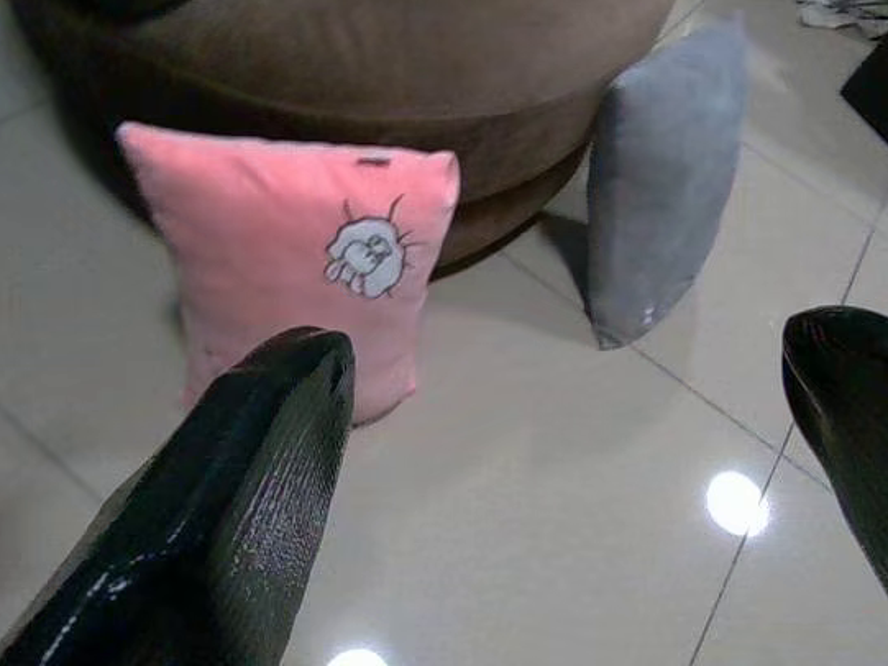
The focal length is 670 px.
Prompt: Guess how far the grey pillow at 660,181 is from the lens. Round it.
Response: 76 cm.

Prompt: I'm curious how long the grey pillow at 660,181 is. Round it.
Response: 38 cm.

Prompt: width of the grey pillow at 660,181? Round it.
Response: 17 cm.

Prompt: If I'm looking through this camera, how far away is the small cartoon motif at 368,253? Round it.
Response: 57 cm.

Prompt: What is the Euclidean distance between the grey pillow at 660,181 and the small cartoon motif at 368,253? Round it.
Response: 36 cm.

